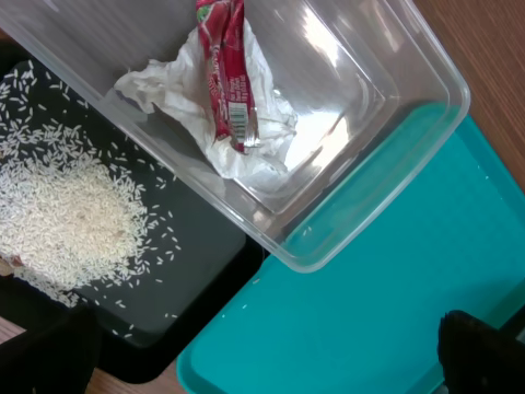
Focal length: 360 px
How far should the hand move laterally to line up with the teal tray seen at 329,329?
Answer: 6.7 cm right
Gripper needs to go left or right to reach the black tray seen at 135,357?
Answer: Left
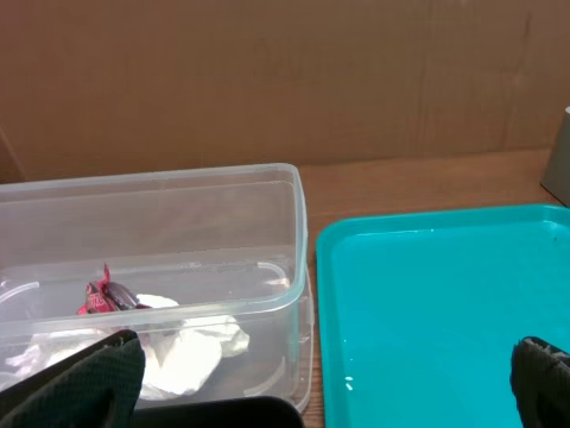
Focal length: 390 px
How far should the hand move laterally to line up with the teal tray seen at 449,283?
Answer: 11.0 cm right
